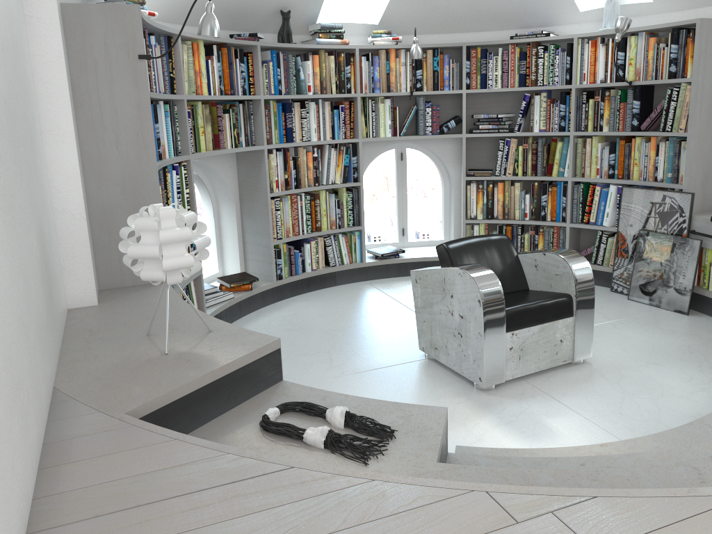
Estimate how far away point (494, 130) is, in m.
5.537
